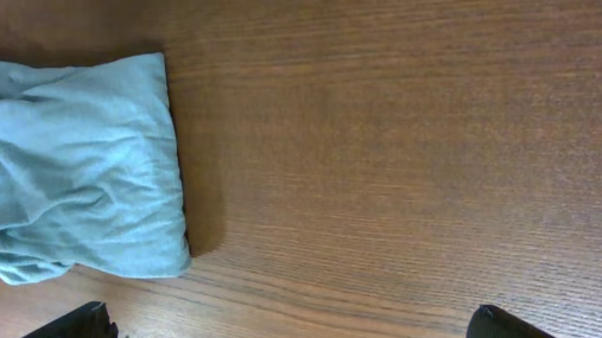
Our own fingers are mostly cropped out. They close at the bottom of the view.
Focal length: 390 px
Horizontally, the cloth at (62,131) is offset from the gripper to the left.
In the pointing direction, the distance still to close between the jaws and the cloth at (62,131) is 205 millimeters.
